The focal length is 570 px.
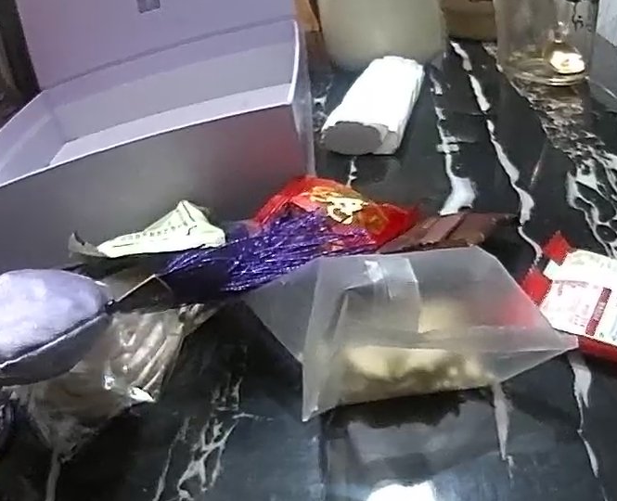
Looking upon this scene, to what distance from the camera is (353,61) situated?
1.444ft

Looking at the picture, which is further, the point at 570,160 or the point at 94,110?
the point at 94,110

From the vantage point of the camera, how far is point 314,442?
0.167 meters

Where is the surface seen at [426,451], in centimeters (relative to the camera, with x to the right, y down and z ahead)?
(3.4, 5.8, 15.6)

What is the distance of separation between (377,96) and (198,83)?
17.3 centimetres

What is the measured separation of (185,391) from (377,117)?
0.643 feet

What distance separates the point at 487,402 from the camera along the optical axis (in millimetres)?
167

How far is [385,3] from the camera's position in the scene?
0.401 meters

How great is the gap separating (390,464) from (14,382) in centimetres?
11.6

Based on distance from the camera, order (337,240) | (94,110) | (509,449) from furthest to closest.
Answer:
1. (94,110)
2. (337,240)
3. (509,449)

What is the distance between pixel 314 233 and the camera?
8.24 inches

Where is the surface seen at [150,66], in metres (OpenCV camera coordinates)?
(-0.128, -0.157, 0.445)

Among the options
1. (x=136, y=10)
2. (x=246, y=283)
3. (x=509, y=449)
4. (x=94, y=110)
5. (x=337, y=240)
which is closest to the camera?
(x=509, y=449)

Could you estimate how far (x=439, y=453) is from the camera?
0.155 m

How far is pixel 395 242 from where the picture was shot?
20.9 centimetres

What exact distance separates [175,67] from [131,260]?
292 mm

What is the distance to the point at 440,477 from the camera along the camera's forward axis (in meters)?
0.148

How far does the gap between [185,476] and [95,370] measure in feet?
0.167

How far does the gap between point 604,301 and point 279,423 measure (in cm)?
12.0

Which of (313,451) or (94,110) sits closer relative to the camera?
(313,451)

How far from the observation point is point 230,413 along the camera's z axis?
0.601 feet

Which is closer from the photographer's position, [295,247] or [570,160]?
[295,247]

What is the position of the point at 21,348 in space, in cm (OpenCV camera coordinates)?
(-8.2, 2.3, 14.7)
